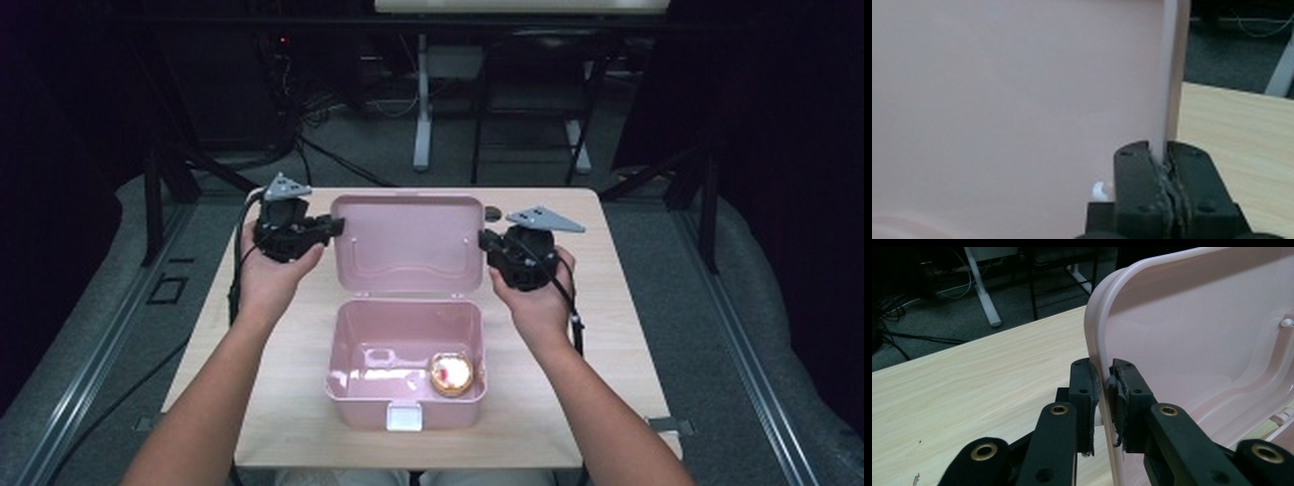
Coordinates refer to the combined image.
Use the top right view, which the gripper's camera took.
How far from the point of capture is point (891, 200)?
0.704 ft

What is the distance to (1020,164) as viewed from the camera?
0.578ft

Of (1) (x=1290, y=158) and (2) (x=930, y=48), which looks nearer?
(2) (x=930, y=48)

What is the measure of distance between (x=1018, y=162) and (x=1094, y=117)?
4.1cm

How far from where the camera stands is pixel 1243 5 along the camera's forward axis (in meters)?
2.05

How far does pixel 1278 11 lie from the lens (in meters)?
1.93

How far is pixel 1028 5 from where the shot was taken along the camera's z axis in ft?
0.53

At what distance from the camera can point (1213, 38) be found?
1879 mm

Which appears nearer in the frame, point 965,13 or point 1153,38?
point 1153,38

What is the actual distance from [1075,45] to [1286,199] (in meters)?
0.28

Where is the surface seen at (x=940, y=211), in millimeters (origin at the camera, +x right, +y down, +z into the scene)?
(-63, 42, 202)

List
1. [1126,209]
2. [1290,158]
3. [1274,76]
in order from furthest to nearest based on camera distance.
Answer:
[1274,76]
[1290,158]
[1126,209]

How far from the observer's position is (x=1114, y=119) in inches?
5.78

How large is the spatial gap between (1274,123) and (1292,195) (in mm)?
97

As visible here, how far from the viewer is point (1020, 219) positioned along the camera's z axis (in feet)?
0.60

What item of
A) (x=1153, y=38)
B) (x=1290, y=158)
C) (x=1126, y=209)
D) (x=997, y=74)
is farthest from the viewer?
(x=1290, y=158)

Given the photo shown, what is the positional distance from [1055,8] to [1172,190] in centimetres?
8.7

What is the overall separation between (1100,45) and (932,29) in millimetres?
78

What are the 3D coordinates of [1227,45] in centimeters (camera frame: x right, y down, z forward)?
(59.5, -30.2, 181.1)

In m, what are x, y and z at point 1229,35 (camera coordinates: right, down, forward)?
(0.621, -0.354, 1.866)

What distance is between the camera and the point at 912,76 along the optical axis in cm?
19.4

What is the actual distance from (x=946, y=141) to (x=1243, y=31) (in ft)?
6.16
